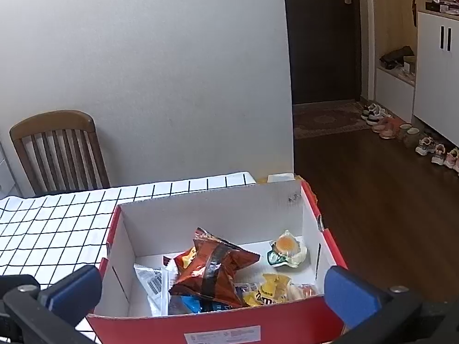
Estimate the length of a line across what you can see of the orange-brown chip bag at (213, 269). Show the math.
Actual size ~ 7.3 cm
Opposite edges: (204, 298), (223, 239)
Apparent size = sqrt((223 - 204)**2 + (298 - 239)**2) = 62 px
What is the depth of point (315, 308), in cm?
31.8
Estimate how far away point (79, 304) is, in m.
0.106
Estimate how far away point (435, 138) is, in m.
2.062
